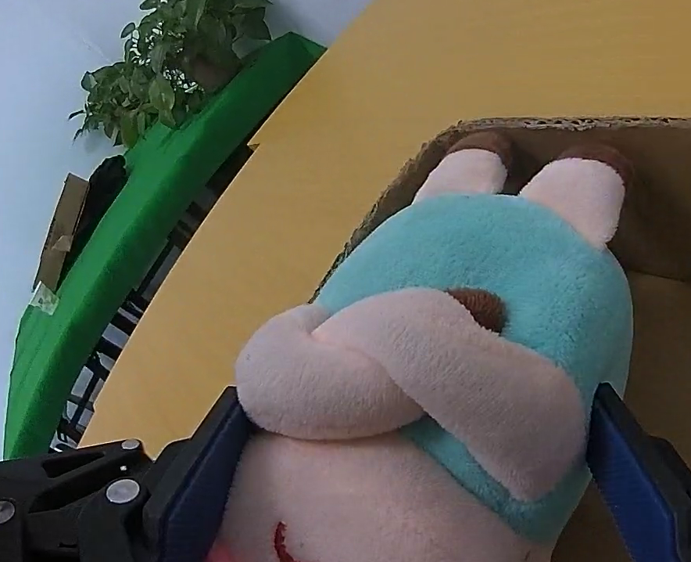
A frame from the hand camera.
The pig @ (416,499) lies at roughly 8.2 centimetres from the camera.
The distance of the surface at (123,289) from the surface at (29,468) is about 84.3 centimetres.
The camera is separated from the green-covered bench @ (166,203) by 91.1 centimetres.
Between the potted plant @ (174,46) and the pig @ (416,499), the distance is 104.4 centimetres.
